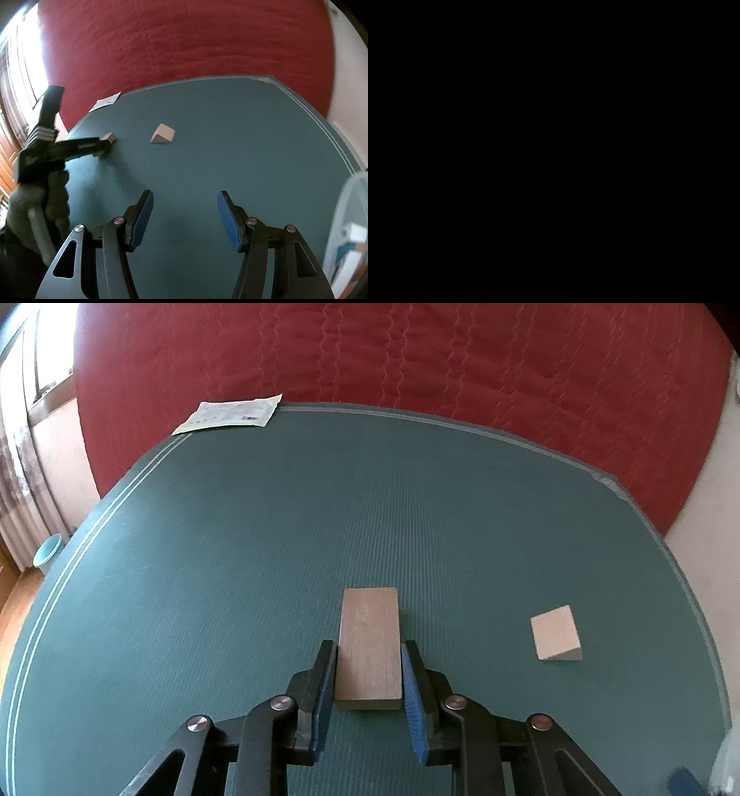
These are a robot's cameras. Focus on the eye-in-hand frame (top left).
(1) depth of the wedge @ (164, 134)
Use a full sentence.
Solution: The distance from the camera to the wedge @ (164, 134) is 23.5 cm.
(2) Which is nearer to the camera, would you say: point (137, 42) or point (295, 222)? Use a full sentence.
Solution: In this photo, of point (137, 42) and point (295, 222), the one closer to the camera is point (295, 222).
(3) Determine whether point (203, 115) or point (137, 251) is closer to the camera. Use a full sentence.
Solution: In this photo, of point (203, 115) and point (137, 251), the one closer to the camera is point (137, 251).
(4) I'd like to know which is nearer the camera: point (265, 214) or point (143, 164). Use a full sentence.
Solution: Between point (265, 214) and point (143, 164), the one more in the foreground is point (265, 214).
(5) How far off is point (259, 106) from whoever took this picture? Use a full sentence.
Solution: The camera is separated from point (259, 106) by 27.7 cm.
(6) In three-dimensional space, how far apart are point (265, 214) and the wedge @ (164, 134)? Tell me briefly.
Solution: Straight-line distance, point (265, 214) to the wedge @ (164, 134): 19.1 cm.
